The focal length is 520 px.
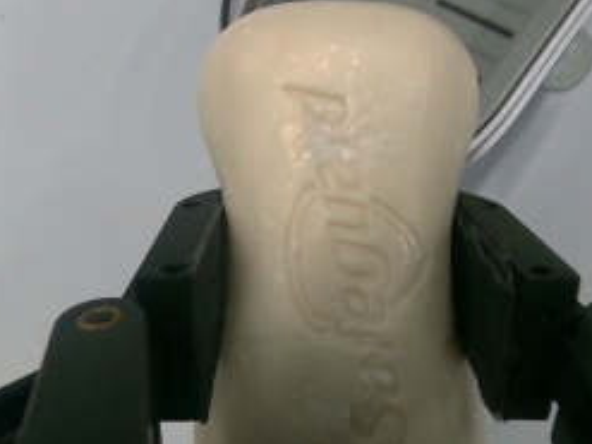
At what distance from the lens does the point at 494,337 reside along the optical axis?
0.08 metres

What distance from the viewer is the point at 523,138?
0.19 metres

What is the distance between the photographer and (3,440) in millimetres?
67

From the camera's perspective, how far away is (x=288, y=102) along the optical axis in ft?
0.29

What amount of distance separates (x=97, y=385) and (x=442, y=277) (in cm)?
6.0

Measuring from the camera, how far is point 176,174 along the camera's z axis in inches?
7.96

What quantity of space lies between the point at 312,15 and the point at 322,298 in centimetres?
5.0

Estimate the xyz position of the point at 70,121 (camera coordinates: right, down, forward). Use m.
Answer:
(-0.088, -0.039, 0.207)

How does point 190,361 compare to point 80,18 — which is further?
point 80,18

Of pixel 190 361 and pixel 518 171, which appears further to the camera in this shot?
pixel 518 171

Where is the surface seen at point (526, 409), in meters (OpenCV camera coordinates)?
(0.036, 0.029, 0.079)

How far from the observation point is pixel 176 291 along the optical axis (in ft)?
0.25

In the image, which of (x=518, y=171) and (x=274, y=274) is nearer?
(x=274, y=274)

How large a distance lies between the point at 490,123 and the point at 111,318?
0.12 m

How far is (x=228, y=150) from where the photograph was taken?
0.311 feet

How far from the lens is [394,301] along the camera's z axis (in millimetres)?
87

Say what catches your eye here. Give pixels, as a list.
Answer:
- soap dish (475, 6)
